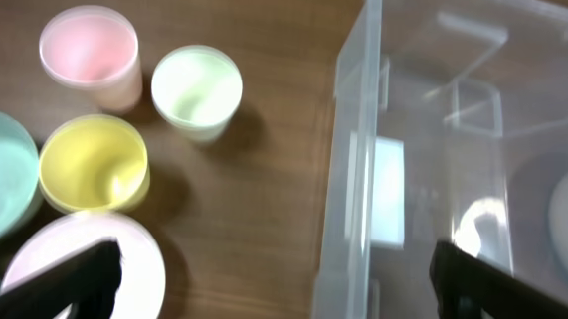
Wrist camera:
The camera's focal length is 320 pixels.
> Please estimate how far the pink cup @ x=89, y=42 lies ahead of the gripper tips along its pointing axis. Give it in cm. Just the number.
25.2
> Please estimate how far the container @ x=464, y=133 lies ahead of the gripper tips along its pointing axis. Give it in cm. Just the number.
31.4
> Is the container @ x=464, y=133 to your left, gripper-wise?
no
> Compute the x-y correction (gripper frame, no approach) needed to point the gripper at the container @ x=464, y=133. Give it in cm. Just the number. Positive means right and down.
[24.5, 10.5]
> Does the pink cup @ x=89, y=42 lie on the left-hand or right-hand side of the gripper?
left
